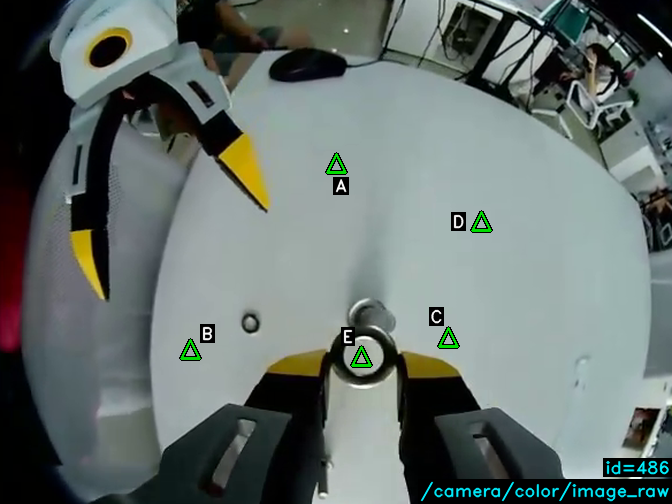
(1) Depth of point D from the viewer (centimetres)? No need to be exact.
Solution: Roughly 24 centimetres from the viewpoint.
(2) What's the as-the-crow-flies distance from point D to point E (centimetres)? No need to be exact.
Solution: Around 19 centimetres, point to point.
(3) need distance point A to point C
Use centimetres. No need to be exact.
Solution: 21 centimetres or so.
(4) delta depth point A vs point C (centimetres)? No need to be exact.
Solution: Point A is 4 centimetres farther back.
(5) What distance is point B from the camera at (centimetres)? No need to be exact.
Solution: Looks like 20 centimetres.
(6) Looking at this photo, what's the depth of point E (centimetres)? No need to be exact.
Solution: Maybe 20 centimetres.
